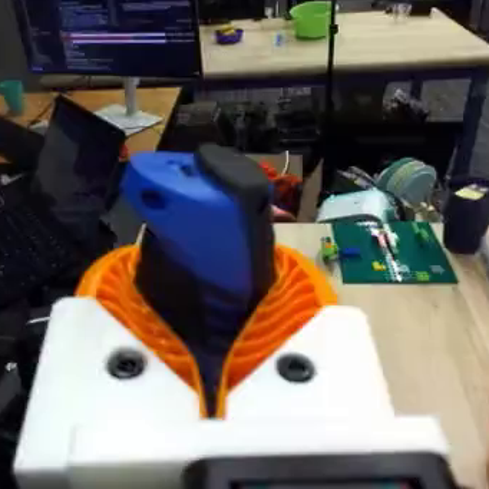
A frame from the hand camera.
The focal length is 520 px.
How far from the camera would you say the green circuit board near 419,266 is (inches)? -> ~31.0 inches
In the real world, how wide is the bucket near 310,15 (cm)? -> ~16.3 centimeters
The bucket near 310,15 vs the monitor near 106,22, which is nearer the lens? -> The monitor
